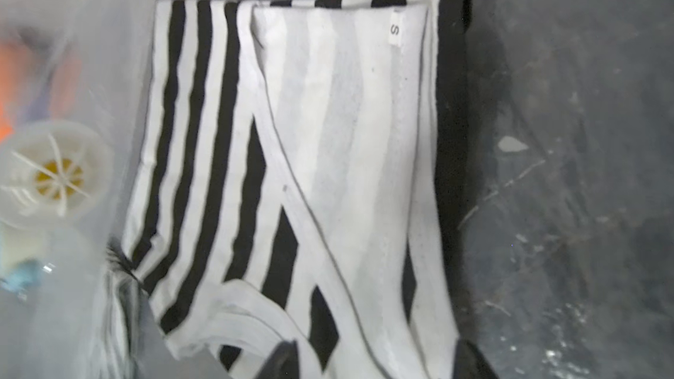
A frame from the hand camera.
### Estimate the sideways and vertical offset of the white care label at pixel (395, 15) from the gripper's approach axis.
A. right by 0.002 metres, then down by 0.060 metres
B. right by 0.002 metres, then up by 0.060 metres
B

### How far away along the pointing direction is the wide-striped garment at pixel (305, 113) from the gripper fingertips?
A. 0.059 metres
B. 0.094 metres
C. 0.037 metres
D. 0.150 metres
B

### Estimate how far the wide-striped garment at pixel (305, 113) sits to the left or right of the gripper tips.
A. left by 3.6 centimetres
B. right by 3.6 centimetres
A

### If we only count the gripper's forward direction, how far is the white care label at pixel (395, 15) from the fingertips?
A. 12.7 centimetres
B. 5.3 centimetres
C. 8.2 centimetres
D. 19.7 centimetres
C

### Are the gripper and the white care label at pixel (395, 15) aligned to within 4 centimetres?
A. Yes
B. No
B

